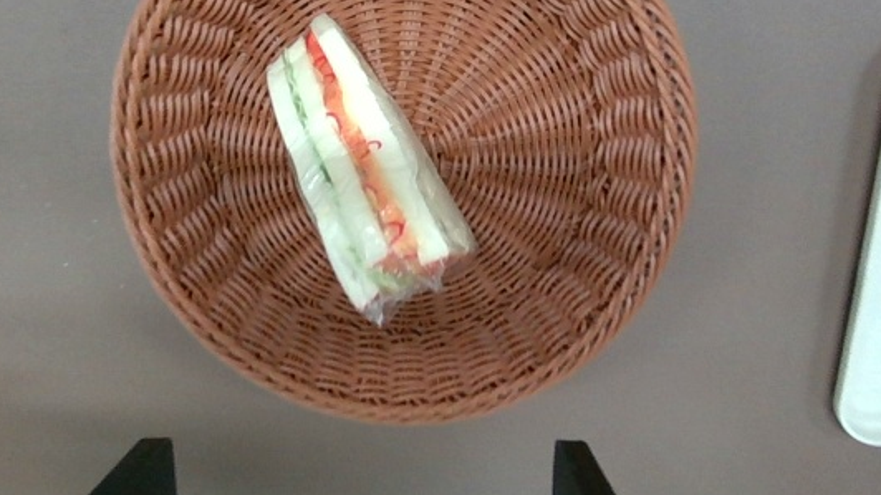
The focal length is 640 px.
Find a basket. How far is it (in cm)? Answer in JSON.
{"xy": [529, 153], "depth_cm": 36.0}
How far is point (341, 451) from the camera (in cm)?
43.6
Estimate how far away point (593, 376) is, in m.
0.418
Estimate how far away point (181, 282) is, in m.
0.345
